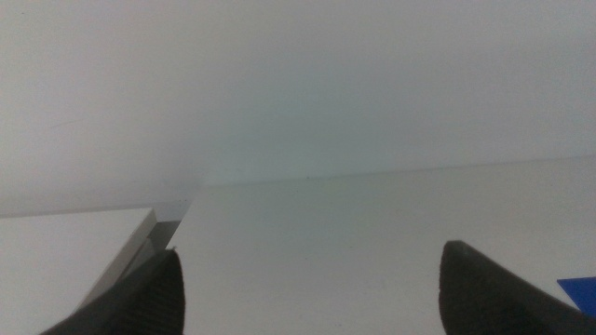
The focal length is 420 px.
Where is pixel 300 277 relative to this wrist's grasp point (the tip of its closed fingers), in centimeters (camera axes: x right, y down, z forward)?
(-0.6, 8.3, 31.6)

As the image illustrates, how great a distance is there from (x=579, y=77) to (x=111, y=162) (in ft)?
2.306

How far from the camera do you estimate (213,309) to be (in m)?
0.403

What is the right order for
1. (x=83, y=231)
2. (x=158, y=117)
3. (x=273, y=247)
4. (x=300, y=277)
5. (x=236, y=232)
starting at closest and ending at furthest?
(x=300, y=277) < (x=273, y=247) < (x=236, y=232) < (x=83, y=231) < (x=158, y=117)

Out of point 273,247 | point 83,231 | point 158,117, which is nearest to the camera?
point 273,247

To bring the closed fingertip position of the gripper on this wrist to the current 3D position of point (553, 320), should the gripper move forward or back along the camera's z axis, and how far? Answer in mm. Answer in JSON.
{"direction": "back", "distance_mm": 43}

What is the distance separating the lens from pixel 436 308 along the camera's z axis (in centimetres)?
37.4

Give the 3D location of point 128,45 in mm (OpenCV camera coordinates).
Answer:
(-243, -174, 590)

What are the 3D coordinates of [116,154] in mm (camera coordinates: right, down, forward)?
(-290, -24, 661)

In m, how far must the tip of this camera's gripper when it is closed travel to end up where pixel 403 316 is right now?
0.282

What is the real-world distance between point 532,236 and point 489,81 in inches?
9.56

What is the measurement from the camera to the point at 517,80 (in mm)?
595

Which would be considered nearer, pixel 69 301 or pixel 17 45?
pixel 69 301

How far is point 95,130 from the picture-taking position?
644 millimetres

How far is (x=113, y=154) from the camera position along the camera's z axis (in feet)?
2.170

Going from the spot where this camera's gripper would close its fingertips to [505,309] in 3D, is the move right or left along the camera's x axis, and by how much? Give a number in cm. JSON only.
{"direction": "right", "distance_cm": 3.7}

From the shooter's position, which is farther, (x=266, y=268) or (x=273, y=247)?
(x=273, y=247)

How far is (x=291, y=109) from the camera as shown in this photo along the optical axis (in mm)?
621

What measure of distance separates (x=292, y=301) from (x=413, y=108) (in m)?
0.348

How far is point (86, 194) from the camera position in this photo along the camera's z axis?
692 millimetres

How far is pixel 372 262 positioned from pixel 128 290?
14.87 inches

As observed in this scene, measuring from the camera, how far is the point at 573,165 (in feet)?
2.010

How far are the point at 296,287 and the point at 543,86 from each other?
0.454 m

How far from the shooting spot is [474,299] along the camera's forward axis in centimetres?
9.8

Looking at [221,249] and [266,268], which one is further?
[221,249]

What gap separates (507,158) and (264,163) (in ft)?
1.220

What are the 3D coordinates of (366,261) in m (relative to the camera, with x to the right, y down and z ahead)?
(0.068, 0.098, 0.450)
